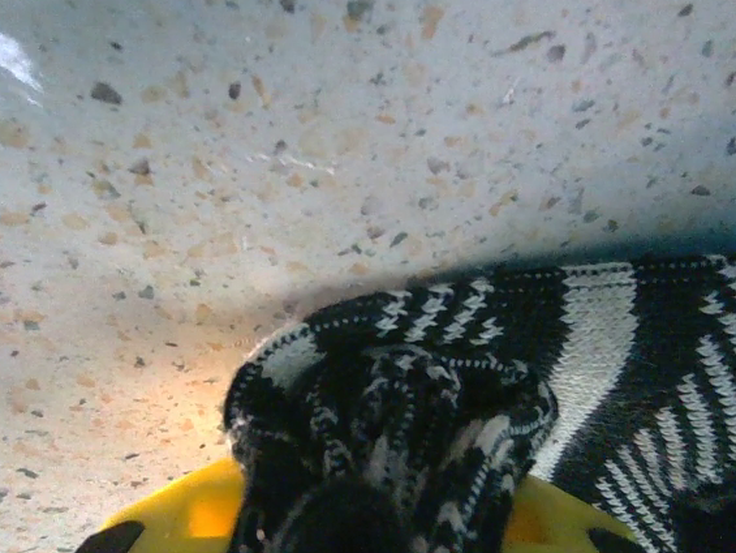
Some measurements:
The real-world distance between the point at x=24, y=325 and the point at x=549, y=239 is approximately 8.1 centimeters.
The estimated depth of the point at x=24, y=325 from the camera is 7.2 centimeters.
The estimated depth of the point at x=452, y=260 from the camera is 8.1 centimeters.
The point at x=549, y=239 has a depth from the camera of 8.2 centimeters.
Going straight from the point at x=373, y=322 to the point at x=282, y=197 covers 2.3 centimeters.
